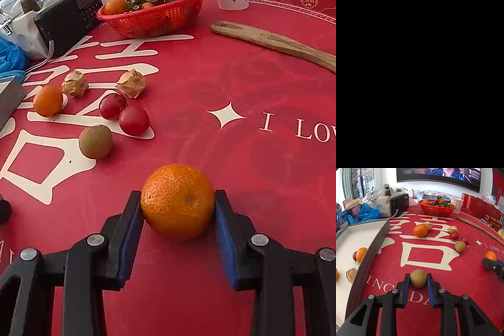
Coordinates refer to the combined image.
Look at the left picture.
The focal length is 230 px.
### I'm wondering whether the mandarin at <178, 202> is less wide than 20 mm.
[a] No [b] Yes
[a] No

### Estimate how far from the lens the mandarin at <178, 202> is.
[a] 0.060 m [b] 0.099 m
[b] 0.099 m

